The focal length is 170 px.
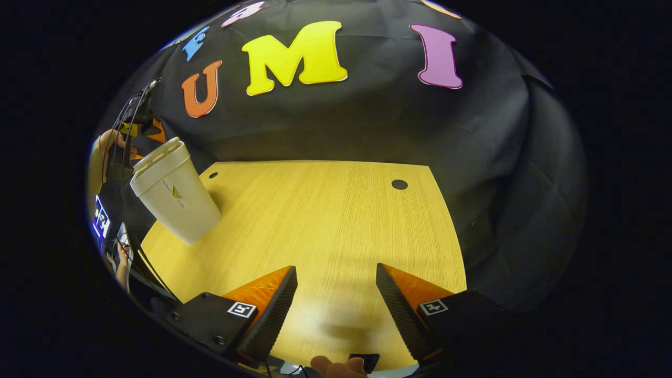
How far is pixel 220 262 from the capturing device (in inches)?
13.02

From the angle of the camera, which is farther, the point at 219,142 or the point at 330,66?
the point at 219,142

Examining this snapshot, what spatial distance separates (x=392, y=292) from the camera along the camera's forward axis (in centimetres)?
9.7

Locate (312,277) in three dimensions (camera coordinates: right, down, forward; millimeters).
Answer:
(-51, 201, 313)

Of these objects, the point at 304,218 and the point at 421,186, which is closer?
the point at 304,218

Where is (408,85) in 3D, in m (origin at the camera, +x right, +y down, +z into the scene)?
(0.218, -0.377, 0.379)

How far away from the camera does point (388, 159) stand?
2.012 feet

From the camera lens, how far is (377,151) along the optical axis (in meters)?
0.599

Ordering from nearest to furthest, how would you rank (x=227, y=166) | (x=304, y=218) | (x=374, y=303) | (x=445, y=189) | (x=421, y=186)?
1. (x=374, y=303)
2. (x=304, y=218)
3. (x=421, y=186)
4. (x=445, y=189)
5. (x=227, y=166)

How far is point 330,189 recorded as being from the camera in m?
0.546

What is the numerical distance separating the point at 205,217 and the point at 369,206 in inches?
20.03

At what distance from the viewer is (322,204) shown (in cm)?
49.5

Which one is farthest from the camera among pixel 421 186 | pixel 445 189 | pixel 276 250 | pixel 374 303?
pixel 445 189

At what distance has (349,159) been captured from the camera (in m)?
0.654

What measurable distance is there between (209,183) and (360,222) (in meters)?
0.723

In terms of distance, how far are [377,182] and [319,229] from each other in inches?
10.79

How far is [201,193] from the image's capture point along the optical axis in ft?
1.227

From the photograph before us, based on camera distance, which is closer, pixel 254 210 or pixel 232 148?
pixel 254 210

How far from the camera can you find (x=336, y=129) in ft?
1.816

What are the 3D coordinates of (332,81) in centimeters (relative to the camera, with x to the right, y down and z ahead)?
(-1.4, -39.9, 41.5)

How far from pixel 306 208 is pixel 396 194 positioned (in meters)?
0.278

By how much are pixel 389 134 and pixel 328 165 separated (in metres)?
0.276

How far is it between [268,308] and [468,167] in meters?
0.757
